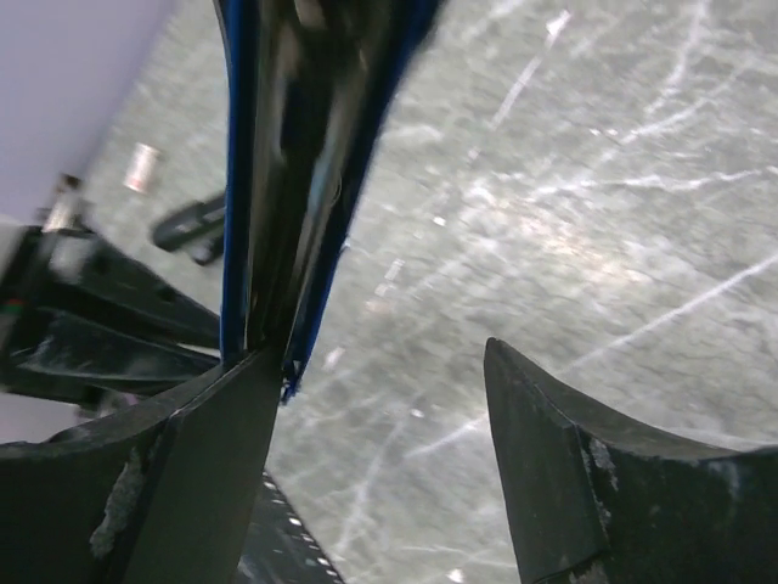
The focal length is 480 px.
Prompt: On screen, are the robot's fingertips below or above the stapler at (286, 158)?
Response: In the frame, the robot's fingertips are below the stapler at (286, 158).

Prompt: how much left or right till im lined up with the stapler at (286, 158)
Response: 0.018 meters left to line up with the stapler at (286, 158).

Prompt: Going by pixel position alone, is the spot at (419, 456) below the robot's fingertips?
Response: Yes.

